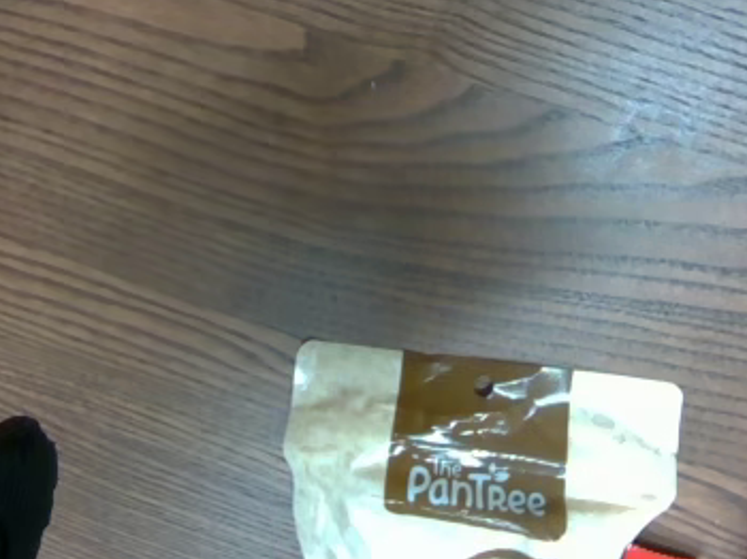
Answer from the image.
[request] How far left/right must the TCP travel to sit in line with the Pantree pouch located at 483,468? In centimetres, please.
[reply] The side-to-side move that centers the gripper on the Pantree pouch located at 483,468 is 3.0 cm right.
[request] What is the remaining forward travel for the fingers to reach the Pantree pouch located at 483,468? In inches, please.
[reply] Looking down the gripper's axis, the fingertips are behind the Pantree pouch located at 483,468 by 5.1 in.
